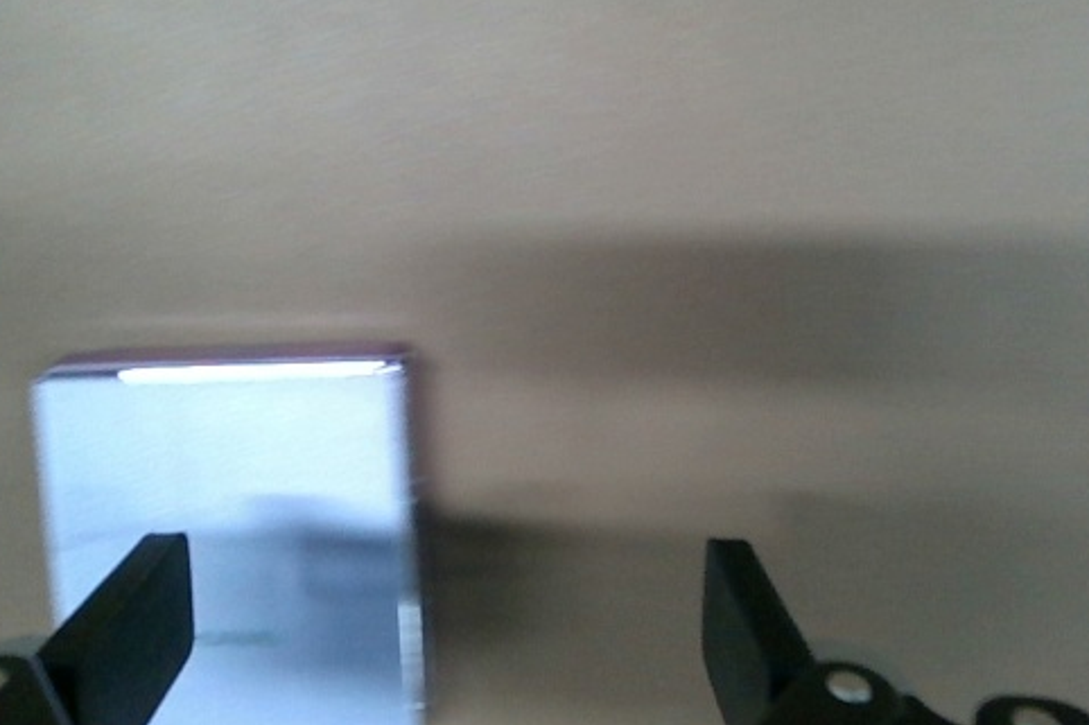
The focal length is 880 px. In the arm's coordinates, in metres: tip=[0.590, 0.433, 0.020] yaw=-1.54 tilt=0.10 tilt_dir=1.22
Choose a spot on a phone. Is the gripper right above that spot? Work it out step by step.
Phone: pixel (224, 543)
Where the gripper would land: (474, 507)
Gap right in the image ≈ -0.048 m
Gap up in the image ≈ -0.002 m
Image right, in the arm's axes = (cos(yaw), sin(yaw)) = (cos(-1.54), sin(-1.54)) = (0.031, -1.000)
Image up, in the arm's axes = (-sin(yaw), cos(yaw)) = (1.000, 0.031)
Move = gap right × image right + gap up × image up = -0.048 × (0.031, -1.000) + (-0.002) × (1.000, 0.031) = (-0.003, 0.048) m
Target = tip + move = (0.590, 0.433) + (-0.003, 0.048) = (0.587, 0.481) m
Length of the move = √((-0.003)² + 0.048²) = 0.048 m
Lined up (within 0.02 m)? 0.048 ≥ 0.02, so no
